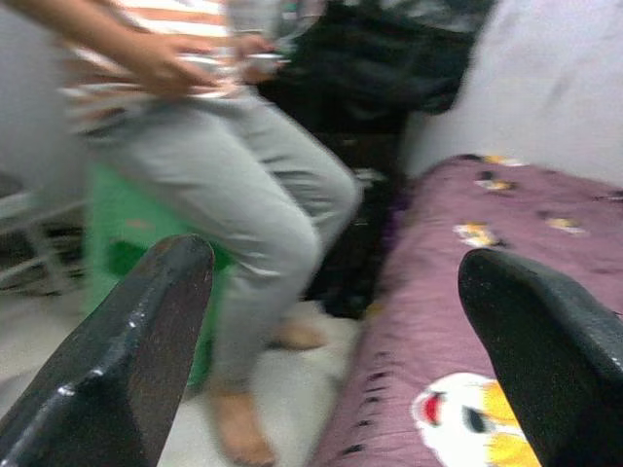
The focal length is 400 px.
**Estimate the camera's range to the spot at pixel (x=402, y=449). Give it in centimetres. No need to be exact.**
It's 45 centimetres away.

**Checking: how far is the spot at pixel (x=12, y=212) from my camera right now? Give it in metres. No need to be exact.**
Looks like 0.93 metres.

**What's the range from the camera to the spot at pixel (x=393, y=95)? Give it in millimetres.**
Somewhere near 1096 millimetres.

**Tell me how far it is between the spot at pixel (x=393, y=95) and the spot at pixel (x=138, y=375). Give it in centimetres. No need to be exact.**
I'd say 114 centimetres.

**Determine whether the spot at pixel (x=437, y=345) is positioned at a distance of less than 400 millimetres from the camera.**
no

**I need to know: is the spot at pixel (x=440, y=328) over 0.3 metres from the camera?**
yes

